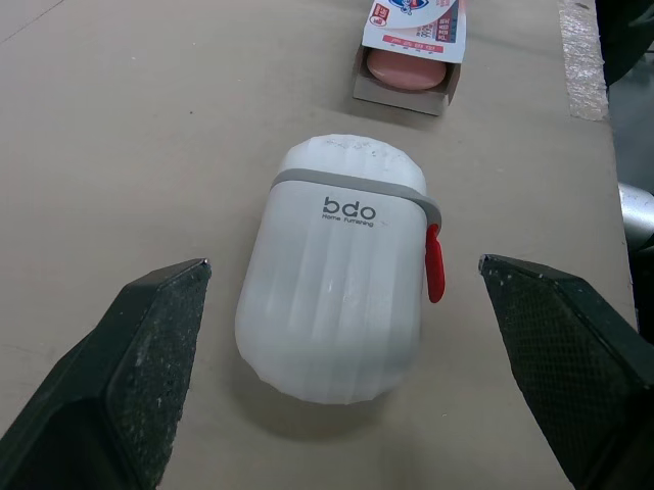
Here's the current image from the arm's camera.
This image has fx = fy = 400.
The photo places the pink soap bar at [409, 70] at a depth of 228 mm.
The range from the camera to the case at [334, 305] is 125 mm.
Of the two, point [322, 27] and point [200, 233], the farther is point [322, 27].
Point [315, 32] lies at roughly 281 mm from the camera.
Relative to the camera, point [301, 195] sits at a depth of 146 mm.
